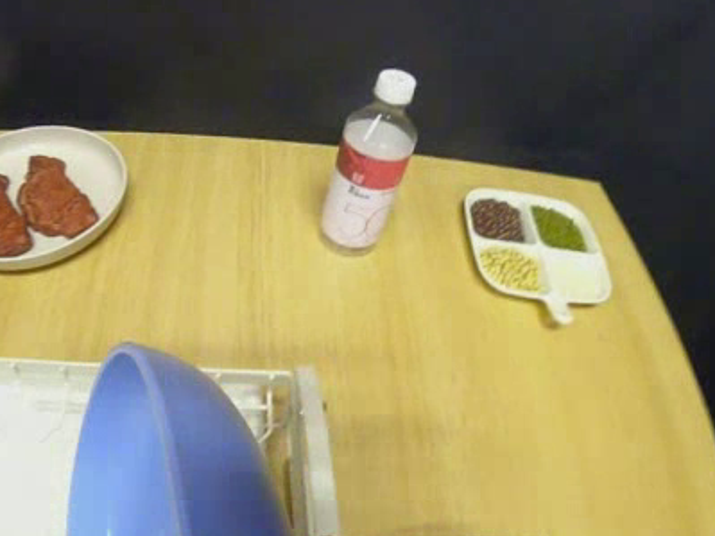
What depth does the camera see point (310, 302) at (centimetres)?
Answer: about 47.0 centimetres
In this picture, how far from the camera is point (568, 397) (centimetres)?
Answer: about 45.9 centimetres
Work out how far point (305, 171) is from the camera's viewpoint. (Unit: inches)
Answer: about 22.7 inches
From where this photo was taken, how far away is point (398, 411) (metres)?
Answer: about 0.422 metres
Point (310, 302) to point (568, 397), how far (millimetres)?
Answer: about 234 millimetres
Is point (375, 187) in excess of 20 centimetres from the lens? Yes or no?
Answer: yes
